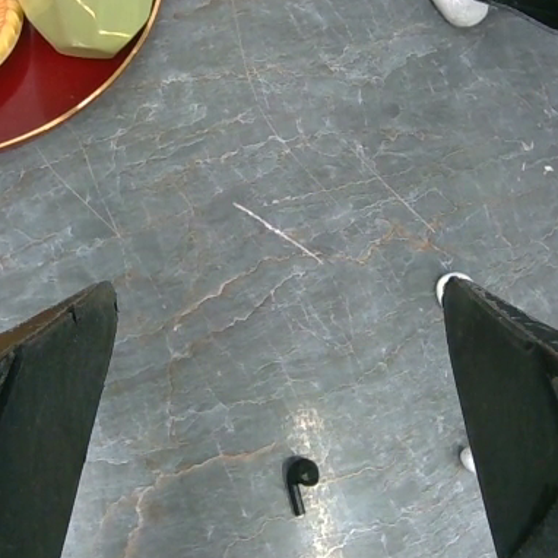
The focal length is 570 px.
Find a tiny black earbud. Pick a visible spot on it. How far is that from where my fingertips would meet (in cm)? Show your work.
Where the fingertips would meet: at (279, 291), depth ≈ 14.9 cm
Tiny black earbud: at (301, 472), depth ≈ 32.6 cm
Ahead = object depth − fingertip depth = 32.6 − 14.9 = 17.7 cm
Right of the fingertips ≈ 1.1 cm
Down from the fingertips ≈ 12.6 cm
Total distance = √(ahead² + right² + down²) = √(17.7² + 1.1² + 12.6²) = 21.8 cm
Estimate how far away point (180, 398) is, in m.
0.33
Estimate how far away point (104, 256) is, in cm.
33.9
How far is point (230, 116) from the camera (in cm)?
38.8
